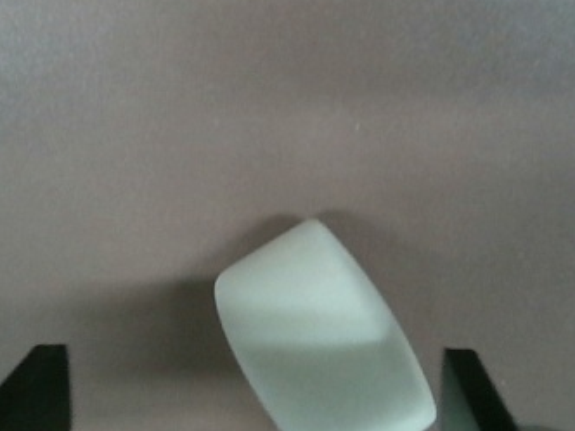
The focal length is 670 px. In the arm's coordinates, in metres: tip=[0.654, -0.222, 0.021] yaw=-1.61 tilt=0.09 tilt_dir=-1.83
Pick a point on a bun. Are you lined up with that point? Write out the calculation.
Bun: pixel (321, 352)
Going straight down, the gripper lands at: (254, 390)
Gap right in the image ~ 0.014 m
Gap up in the image ~ 0.016 m
Image right, in the arm's axes = (cos(yaw), sin(yaw)) = (cos(-1.61), sin(-1.61)) = (-0.039, -0.999)
Image up, in the arm's axes = (-sin(yaw), cos(yaw)) = (0.999, -0.039)
Move = gap right * image right + gap up * image up = 0.014 * (-0.039, -0.999) + 0.016 * (0.999, -0.039) = (0.015, -0.015) m
Goal = tip + move = (0.654, -0.222) + (0.015, -0.015) = (0.669, -0.237) m
Distance to move = sqrt(0.015**2 + (-0.015)**2) = 0.021 m
Lined up (within 0.02 m)? 0.021 >= 0.02, so no
